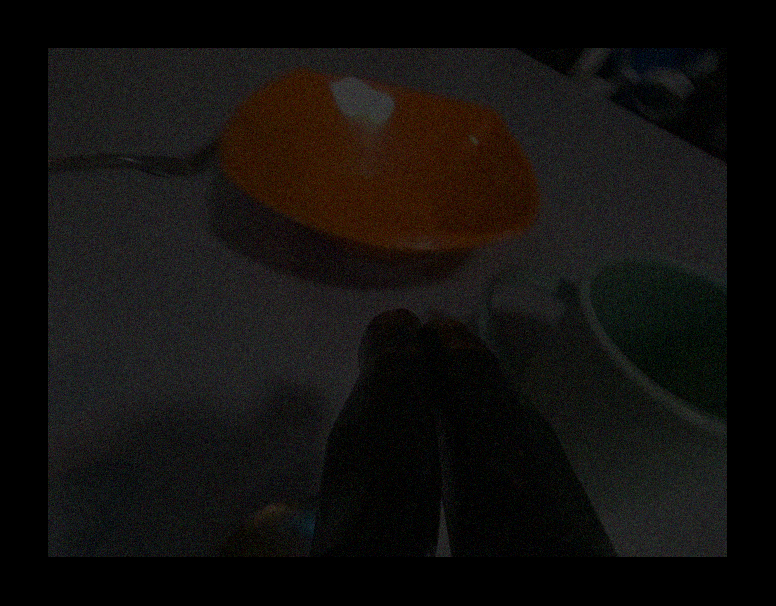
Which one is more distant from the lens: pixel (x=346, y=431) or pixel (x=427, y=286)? Pixel (x=427, y=286)
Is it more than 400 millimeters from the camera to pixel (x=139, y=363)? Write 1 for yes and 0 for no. 0
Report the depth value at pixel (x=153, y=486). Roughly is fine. ~164 millimeters
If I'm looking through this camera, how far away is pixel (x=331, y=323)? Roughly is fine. ~232 millimeters
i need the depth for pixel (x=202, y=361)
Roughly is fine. ~203 millimeters
